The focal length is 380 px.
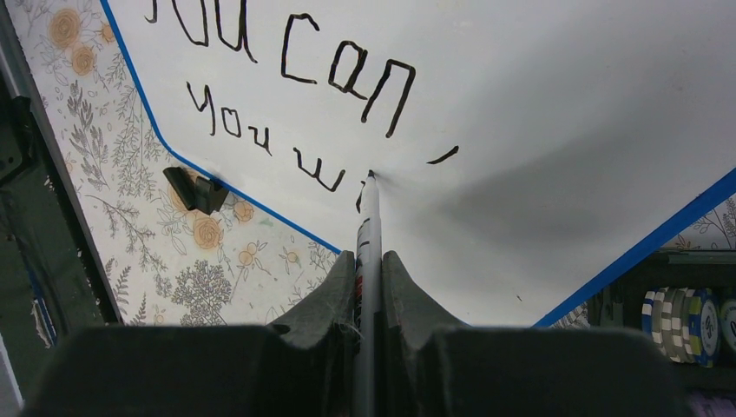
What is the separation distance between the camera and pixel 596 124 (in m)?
0.122

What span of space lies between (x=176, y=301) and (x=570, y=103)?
33.1cm

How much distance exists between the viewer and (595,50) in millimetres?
109

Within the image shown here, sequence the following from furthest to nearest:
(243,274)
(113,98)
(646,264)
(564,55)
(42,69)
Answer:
(42,69) → (113,98) → (243,274) → (646,264) → (564,55)

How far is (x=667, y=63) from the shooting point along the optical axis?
0.102m

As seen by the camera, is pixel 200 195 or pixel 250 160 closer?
pixel 250 160

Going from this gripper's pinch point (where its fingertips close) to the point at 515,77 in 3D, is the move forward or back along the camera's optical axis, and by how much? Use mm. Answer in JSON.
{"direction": "back", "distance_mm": 24}

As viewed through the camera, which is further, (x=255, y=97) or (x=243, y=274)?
(x=243, y=274)

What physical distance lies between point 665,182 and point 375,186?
4.33 inches

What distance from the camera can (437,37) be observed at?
130 mm

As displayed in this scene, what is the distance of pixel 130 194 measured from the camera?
339 mm

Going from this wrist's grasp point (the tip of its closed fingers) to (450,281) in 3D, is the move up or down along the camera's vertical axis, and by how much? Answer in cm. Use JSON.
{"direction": "down", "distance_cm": 2.2}

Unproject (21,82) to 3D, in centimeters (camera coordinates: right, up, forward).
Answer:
(-35.3, 13.1, 37.4)

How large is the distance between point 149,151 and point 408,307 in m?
0.333

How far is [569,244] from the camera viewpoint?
15.9 centimetres

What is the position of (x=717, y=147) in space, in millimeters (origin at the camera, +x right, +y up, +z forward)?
(101, 19, 109)

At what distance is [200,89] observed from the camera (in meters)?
0.222

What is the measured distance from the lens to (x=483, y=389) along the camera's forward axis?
3.1cm

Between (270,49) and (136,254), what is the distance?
259 mm

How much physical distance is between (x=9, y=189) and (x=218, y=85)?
0.324m

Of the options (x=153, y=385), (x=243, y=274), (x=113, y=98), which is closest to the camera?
(x=153, y=385)

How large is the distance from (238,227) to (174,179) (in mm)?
69

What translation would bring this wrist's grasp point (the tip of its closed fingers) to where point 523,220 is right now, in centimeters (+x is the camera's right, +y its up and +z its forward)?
(6.7, 1.5, 1.3)

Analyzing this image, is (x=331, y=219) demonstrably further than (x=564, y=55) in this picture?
Yes

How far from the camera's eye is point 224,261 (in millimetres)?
315

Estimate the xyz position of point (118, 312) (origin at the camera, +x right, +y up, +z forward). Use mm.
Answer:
(-232, -91, 340)

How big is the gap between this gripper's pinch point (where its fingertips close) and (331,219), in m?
0.096
